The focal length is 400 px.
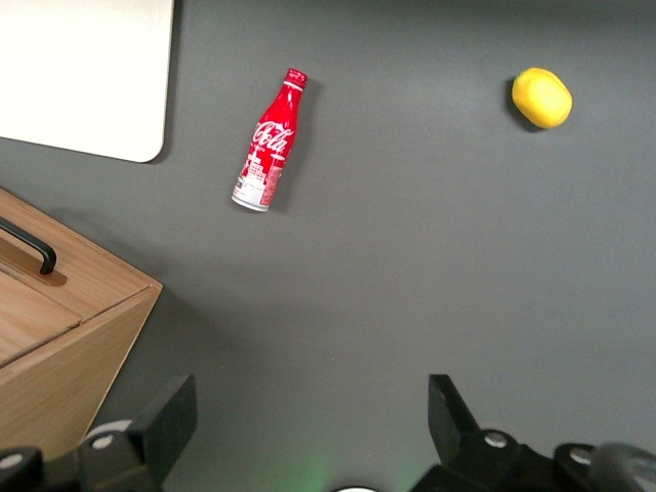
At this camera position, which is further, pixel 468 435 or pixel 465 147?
pixel 465 147

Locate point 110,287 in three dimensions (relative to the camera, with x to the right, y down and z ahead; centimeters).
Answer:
(-29.8, 5.5, 52.6)

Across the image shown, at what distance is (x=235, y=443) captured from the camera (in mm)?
661

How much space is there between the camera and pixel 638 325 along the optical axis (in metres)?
0.573

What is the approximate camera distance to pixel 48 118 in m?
0.562

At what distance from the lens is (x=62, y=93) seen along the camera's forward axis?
0.553 meters

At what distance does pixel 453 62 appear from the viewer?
0.512 metres

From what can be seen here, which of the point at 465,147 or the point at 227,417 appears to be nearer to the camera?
the point at 465,147

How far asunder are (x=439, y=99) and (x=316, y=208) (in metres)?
0.222

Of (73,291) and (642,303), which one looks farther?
(642,303)

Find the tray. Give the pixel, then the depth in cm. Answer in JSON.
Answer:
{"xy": [92, 73], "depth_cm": 54.4}

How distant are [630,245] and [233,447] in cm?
68.8

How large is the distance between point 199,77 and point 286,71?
12.1 centimetres

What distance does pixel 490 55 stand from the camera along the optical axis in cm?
50.8

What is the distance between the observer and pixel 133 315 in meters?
0.543

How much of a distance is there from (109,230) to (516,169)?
59.8 centimetres

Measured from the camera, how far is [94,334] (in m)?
0.453

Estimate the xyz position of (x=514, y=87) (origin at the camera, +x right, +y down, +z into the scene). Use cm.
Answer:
(22.8, -20.0, 49.4)
